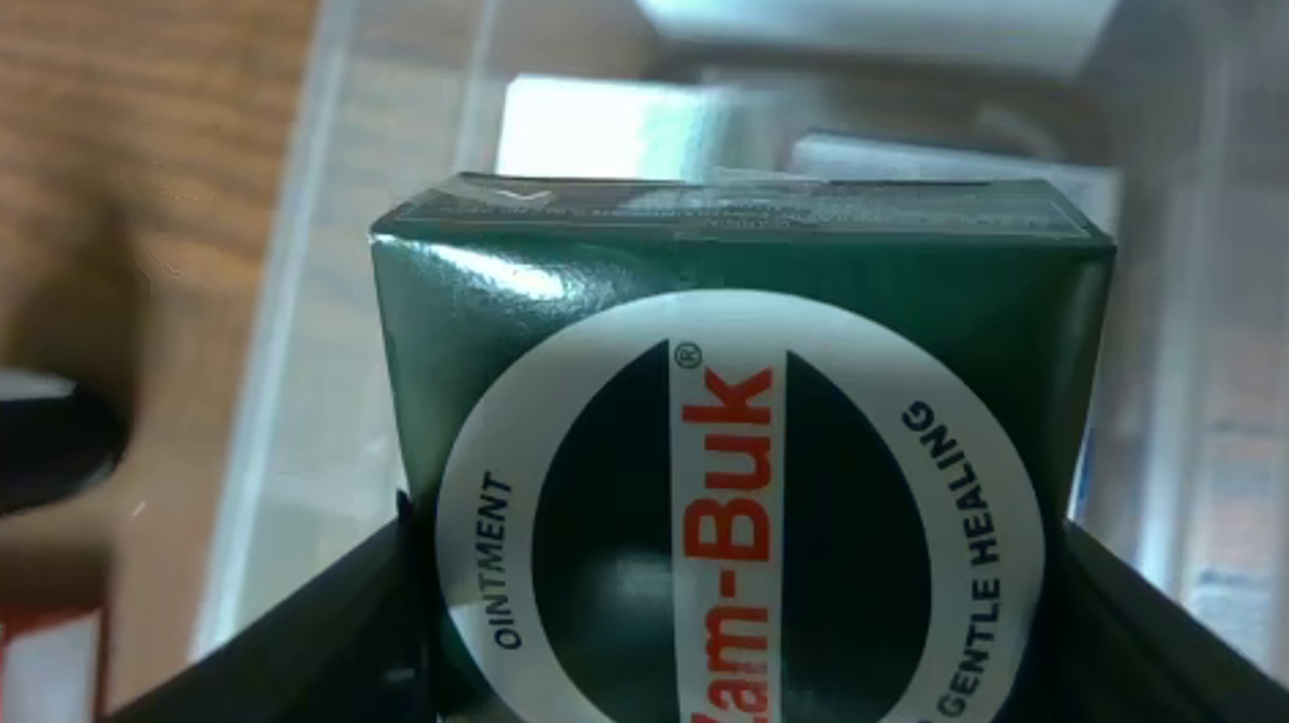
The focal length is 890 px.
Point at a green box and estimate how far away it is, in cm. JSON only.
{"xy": [741, 377], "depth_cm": 7.4}
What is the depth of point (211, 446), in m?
0.236
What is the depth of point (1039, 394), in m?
0.073
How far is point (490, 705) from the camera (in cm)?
8.4
